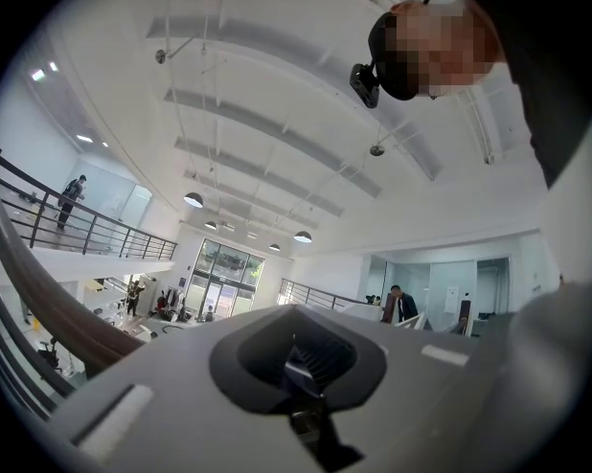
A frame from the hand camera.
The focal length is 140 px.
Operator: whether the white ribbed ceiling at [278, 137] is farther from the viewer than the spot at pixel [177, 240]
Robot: No
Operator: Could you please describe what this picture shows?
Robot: A wide-angle view from a raised level of a bright indoor space with a white beamed ceiling, railings, hanging lamps and several people, with a grey surface and a dark gripper-like part in the foreground.
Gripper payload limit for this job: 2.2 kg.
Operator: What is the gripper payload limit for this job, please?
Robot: 2.2 kg
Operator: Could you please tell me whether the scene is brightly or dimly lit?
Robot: Brightly lit
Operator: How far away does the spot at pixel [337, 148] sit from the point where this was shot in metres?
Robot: Approximately 2.48 metres
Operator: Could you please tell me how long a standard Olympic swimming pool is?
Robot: A standard Olympic swimming pool is 50 metres long.
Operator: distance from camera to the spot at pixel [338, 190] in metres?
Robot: Approximately 3.56 metres
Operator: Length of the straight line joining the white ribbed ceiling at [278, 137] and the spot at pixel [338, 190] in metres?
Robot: Approximately 1.95 metres
